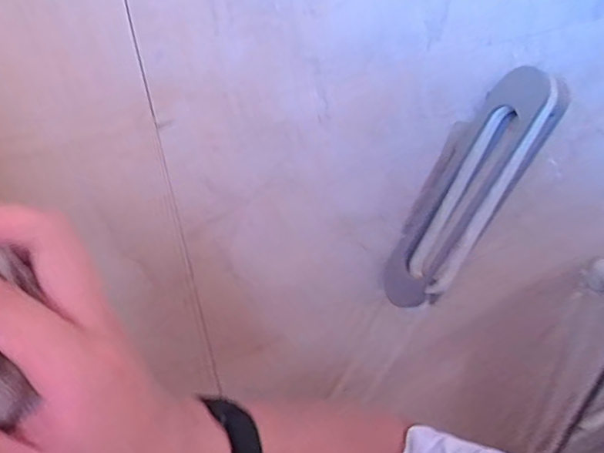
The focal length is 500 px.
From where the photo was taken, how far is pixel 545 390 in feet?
3.531

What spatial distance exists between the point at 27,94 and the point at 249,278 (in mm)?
262

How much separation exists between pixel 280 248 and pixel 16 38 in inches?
11.38

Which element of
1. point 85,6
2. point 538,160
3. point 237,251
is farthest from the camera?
point 538,160

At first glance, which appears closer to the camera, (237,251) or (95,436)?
(95,436)

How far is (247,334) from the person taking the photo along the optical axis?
1.816ft

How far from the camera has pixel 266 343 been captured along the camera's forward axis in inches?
22.67

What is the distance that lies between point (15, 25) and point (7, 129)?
2.71 inches

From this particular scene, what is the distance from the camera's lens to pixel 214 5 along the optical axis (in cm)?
34.9

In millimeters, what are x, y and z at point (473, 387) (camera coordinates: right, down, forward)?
(363, 340, 1070)

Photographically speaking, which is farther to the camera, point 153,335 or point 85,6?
point 153,335

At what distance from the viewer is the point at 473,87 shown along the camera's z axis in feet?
1.623

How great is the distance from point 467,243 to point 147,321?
0.354 m

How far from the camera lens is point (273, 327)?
1.858ft

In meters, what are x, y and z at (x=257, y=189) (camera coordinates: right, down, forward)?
(-0.040, -0.034, 0.454)

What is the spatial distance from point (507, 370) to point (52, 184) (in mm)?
947

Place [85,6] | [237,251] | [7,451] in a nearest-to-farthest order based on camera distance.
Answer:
[7,451] < [85,6] < [237,251]

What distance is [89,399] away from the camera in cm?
19.2

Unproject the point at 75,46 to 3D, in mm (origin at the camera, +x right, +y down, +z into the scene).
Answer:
(-146, -116, 325)

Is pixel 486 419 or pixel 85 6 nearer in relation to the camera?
pixel 85 6

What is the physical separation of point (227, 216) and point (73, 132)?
0.488ft

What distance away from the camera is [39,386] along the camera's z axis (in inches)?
7.27

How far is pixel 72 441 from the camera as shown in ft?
0.627
